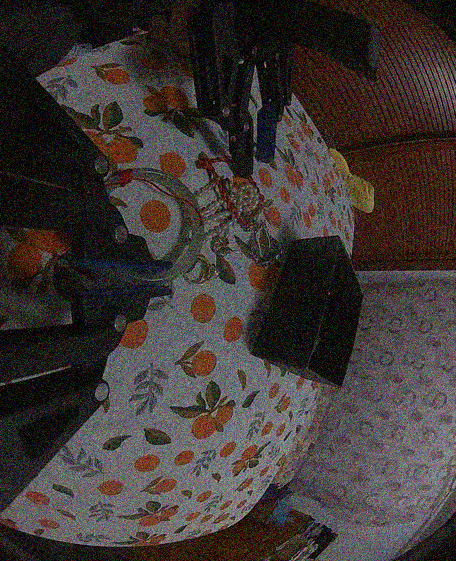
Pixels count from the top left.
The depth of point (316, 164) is 30cm.
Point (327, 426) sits 153cm from the camera.
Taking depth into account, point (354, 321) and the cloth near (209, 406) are 21cm apart.
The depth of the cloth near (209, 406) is 16cm.
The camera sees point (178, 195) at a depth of 14cm.
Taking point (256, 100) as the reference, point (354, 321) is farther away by 5cm.
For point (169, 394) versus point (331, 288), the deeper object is point (331, 288).
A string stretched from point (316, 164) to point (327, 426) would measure 208cm.
